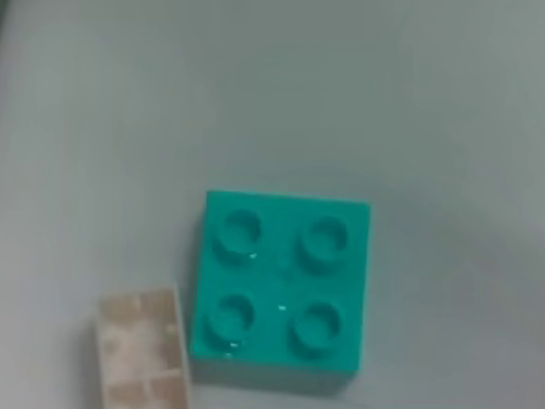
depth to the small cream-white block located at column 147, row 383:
21 cm
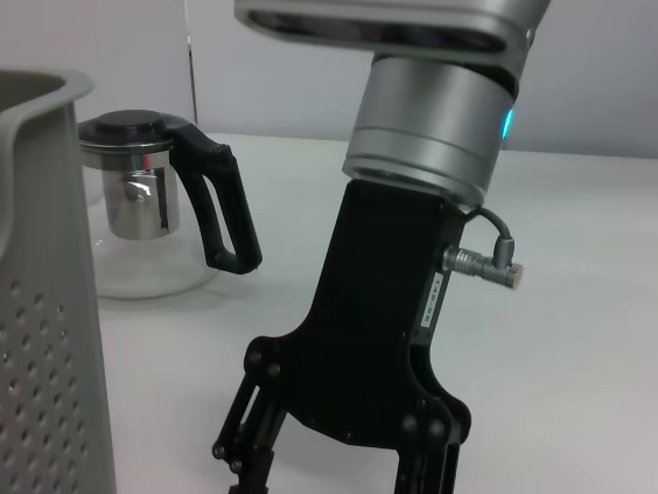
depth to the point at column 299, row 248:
58 cm
